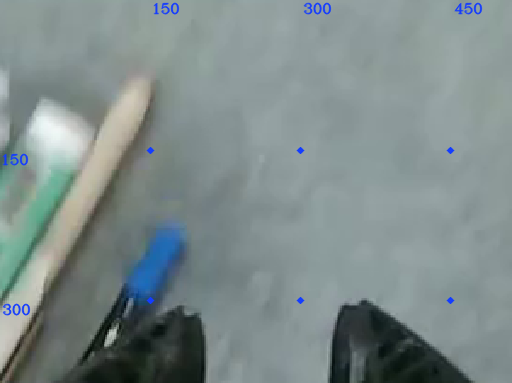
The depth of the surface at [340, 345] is 13.3 centimeters.
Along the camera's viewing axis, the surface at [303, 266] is 28.7 centimeters out.
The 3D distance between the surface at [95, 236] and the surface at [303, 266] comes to 6.9 centimeters.
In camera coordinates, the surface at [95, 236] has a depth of 27.8 centimeters.
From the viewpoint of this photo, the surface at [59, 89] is 27.9 centimeters away.
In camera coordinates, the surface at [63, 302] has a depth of 27.6 centimeters.
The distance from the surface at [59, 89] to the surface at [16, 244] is 5.2 centimeters.
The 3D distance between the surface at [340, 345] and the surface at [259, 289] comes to 15.3 centimeters.
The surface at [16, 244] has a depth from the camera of 26.6 centimeters.
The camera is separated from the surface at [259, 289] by 28.5 centimeters.
